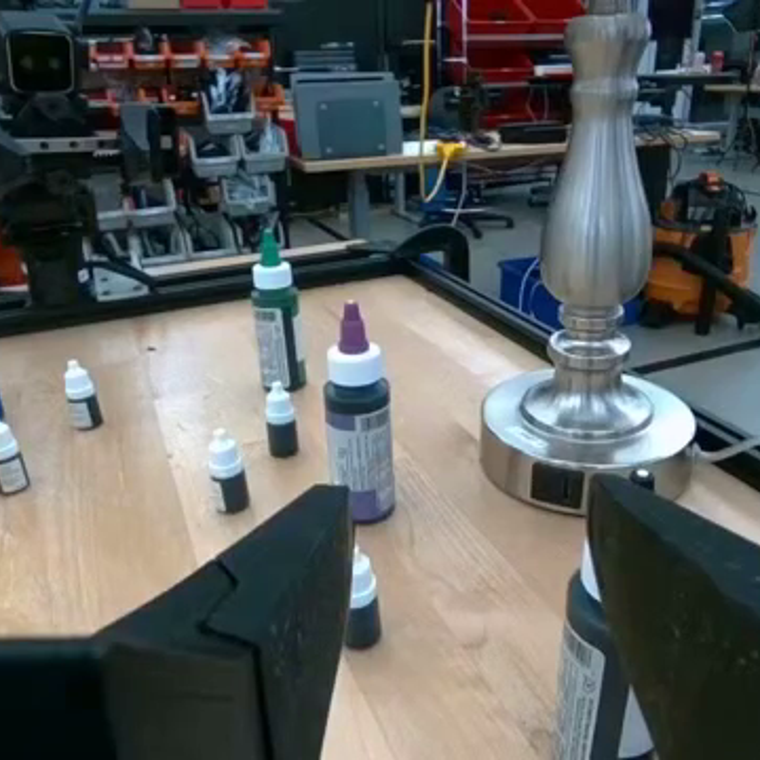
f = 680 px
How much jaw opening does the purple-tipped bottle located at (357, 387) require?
3.1 centimeters
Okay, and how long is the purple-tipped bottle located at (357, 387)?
11.7 centimeters
